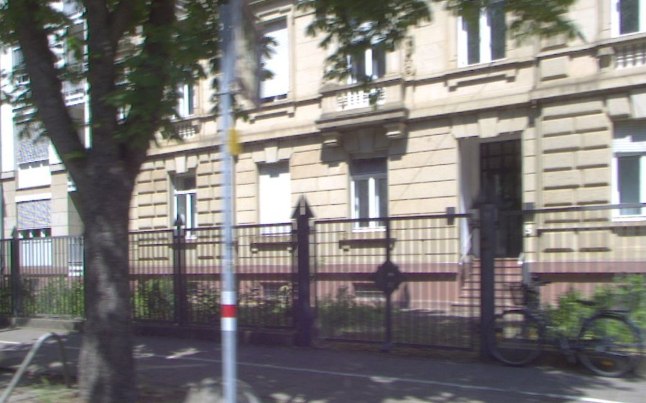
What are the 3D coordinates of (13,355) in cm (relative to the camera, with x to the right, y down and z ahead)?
(-503, 239, 943)

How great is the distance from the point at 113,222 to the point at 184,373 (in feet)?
8.52

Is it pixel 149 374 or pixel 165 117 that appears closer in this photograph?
pixel 165 117

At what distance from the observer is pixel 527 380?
276 inches

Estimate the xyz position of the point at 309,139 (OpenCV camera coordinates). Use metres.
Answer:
(-0.38, -1.61, 16.78)

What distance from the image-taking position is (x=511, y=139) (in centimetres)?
1602

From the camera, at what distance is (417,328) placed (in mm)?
11375

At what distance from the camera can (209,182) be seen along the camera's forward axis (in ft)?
59.8

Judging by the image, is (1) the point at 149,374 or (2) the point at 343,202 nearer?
(1) the point at 149,374

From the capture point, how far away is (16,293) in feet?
44.2

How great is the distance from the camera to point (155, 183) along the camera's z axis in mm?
19258

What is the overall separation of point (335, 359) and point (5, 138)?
67.0 ft

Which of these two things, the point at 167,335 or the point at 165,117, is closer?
the point at 165,117

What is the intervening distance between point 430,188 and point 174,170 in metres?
8.29

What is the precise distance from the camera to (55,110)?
19.8 feet

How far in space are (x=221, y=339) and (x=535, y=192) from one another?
25.5 feet

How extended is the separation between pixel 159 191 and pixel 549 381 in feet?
48.6

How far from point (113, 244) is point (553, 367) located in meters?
5.53

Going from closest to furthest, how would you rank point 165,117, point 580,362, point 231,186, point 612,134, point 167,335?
point 165,117
point 580,362
point 167,335
point 612,134
point 231,186

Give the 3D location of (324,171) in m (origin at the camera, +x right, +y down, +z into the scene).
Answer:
(0.02, -0.74, 16.45)

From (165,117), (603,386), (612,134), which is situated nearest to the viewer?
(165,117)

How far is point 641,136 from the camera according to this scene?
42.4ft

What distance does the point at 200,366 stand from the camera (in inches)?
322
